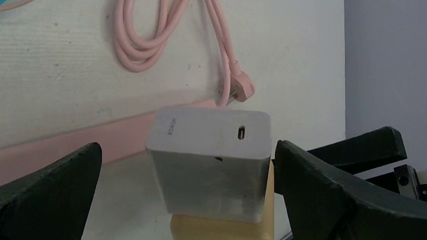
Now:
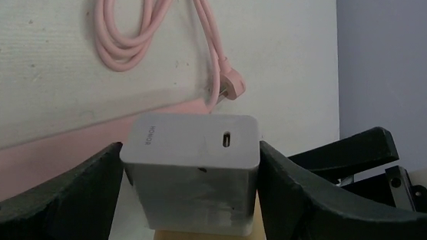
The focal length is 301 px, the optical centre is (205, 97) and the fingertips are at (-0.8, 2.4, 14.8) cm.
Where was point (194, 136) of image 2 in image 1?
[212, 131]
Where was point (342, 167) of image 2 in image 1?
[350, 164]
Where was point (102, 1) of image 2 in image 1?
[122, 5]
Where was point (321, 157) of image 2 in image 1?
[327, 154]
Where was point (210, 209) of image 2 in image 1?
[224, 196]
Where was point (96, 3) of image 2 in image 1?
[116, 7]
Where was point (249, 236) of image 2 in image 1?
[259, 223]
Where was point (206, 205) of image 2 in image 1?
[220, 193]
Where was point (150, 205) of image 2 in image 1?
[169, 190]
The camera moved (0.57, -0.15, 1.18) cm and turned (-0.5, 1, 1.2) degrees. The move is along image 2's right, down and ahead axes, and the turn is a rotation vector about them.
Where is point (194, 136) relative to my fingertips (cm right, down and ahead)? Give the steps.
In image 1: (212, 131)
Lens distortion: small
With the camera's turn undone = (212, 131) rotated by (0.5, -1, -1.2) degrees = (207, 128)
Shift in x = 207 - 194 = 13 px
Pixels from centre = 207 - 205 = 2 px
Depth = (focal length * move right - pixels from centre * move ahead) / shift = (301 * 0.57 - 2 * 1.18) / 13 = (171.57 - 2.36) / 13 = 169.21 / 13 = 13.0 cm
Right of the camera = (x - centre x) * depth / focal length = (194 - 205) * 13.0 / 301 = -0.5 cm
Down from the camera = (y - centre y) * depth / focal length = (136 - 97) * 13.0 / 301 = 1.7 cm
Offset = (right, down, depth) - fingertips = (-0.5, 1.7, 13.0) - (-0.8, 2.4, 14.8) = (0.3, -0.7, -1.8) cm
Would closing now pinch that exact spot? maybe
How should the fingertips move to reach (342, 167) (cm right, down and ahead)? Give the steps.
In image 1: (350, 164)
Lens distortion: small
With the camera's turn undone = (350, 164) rotated by (0.5, -1, -1.2) degrees = (345, 158)
Shift in y = 158 - 167 = -9 px, too small to triangulate
Depth ≈ 18.4 cm
Right of the camera = (x - centre x) * depth / focal length = (342 - 205) * 18.4 / 301 = 8.4 cm
Down from the camera = (y - centre y) * depth / focal length = (167 - 97) * 18.4 / 301 = 4.3 cm
Offset = (right, down, depth) - fingertips = (8.4, 4.3, 18.4) - (-0.8, 2.4, 14.8) = (9.2, 1.9, 3.6) cm
Would closing now pinch that exact spot? no
